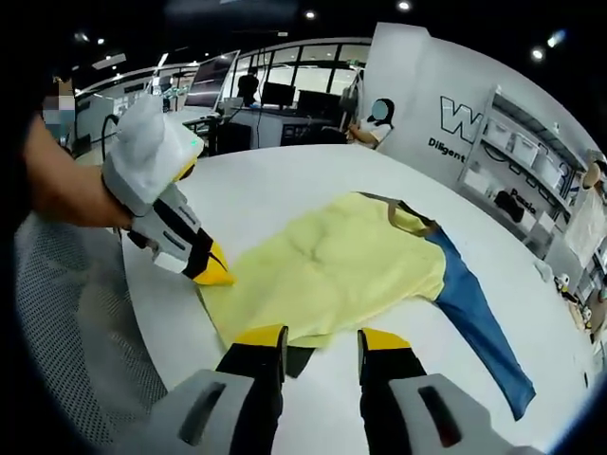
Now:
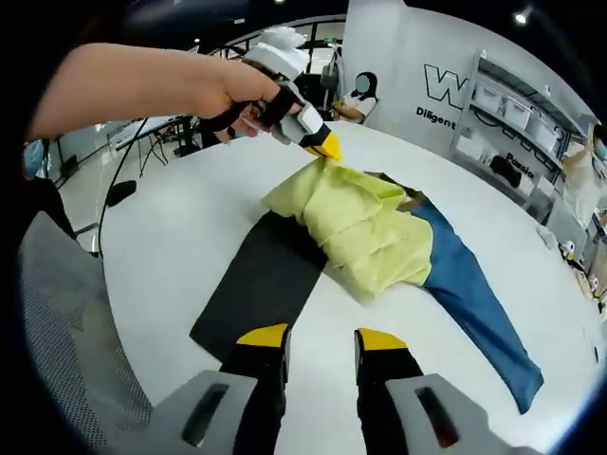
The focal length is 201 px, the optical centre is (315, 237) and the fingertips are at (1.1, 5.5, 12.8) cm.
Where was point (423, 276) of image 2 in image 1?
[436, 292]
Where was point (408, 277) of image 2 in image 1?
[423, 292]
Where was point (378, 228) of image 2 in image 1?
[395, 248]
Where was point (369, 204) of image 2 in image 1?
[387, 226]
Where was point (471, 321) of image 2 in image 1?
[474, 334]
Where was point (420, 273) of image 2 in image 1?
[434, 289]
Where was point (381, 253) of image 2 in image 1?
[398, 269]
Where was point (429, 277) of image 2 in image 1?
[441, 293]
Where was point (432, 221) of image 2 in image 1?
[443, 246]
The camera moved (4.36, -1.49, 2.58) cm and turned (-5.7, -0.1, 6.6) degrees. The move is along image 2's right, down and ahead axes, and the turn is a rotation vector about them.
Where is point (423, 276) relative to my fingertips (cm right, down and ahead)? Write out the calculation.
In image 1: (436, 292)
Lens distortion: too large to triangulate
Depth by eye ≈ 22.9 cm
Right of the camera ≈ 13.9 cm
Down from the camera ≈ 5.1 cm
From the fingertips = (right, down, depth) - fingertips = (13.9, 5.1, 22.9) - (1.1, 5.5, 12.8) = (12.8, -0.4, 10.1) cm
Between the fingers? no
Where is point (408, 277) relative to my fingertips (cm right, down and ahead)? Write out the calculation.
In image 1: (423, 292)
Lens distortion: too large to triangulate
Depth by eye ≈ 22.8 cm
Right of the camera ≈ 11.5 cm
Down from the camera ≈ 5.0 cm
From the fingertips = (right, down, depth) - fingertips = (11.5, 5.0, 22.8) - (1.1, 5.5, 12.8) = (10.4, -0.5, 10.0) cm
Between the fingers? no
